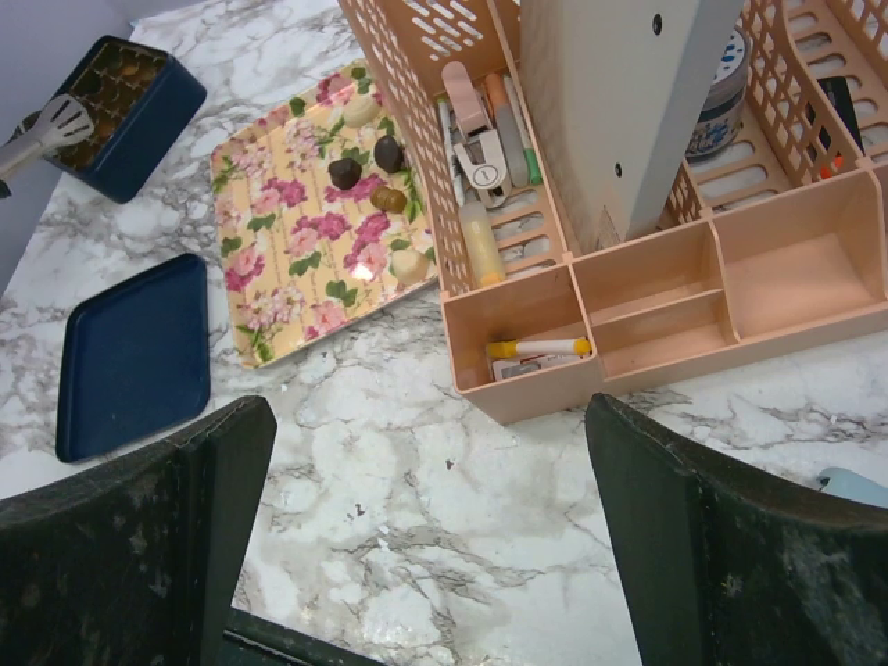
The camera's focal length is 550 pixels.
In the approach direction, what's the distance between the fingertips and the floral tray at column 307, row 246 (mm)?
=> 320mm
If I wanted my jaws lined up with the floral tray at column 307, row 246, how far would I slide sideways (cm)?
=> left: 12.7cm
